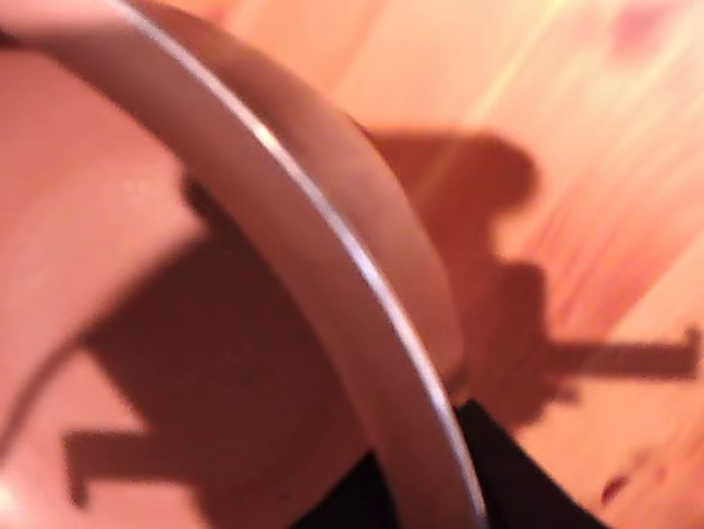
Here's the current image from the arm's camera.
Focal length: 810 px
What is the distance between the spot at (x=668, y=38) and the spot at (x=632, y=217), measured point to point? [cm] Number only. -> 6.5
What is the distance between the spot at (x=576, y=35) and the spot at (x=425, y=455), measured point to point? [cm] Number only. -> 23.4
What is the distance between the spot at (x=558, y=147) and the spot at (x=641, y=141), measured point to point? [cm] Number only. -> 3.0
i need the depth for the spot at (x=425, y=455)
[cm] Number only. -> 8.9
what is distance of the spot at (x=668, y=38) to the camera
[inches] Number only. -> 10.9
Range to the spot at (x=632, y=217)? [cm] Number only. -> 29.8
